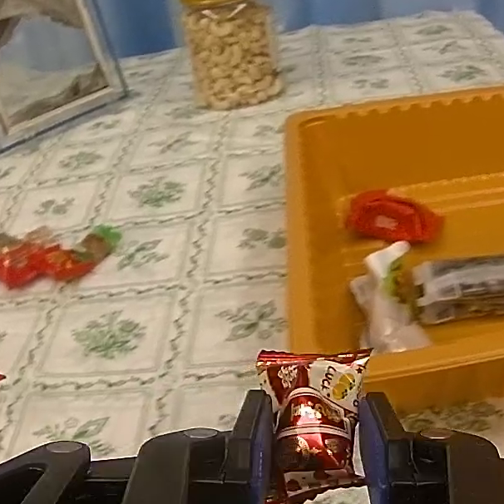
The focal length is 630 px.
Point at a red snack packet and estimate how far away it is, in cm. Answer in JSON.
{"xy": [313, 415], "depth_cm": 13.4}
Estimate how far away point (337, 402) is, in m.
0.138
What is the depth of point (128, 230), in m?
0.481
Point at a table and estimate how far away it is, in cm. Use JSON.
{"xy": [168, 298], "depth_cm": 40.7}
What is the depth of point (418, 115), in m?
0.456
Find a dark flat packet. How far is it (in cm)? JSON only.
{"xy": [488, 282], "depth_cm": 34.1}
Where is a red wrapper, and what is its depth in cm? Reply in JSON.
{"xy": [392, 215], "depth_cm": 41.3}
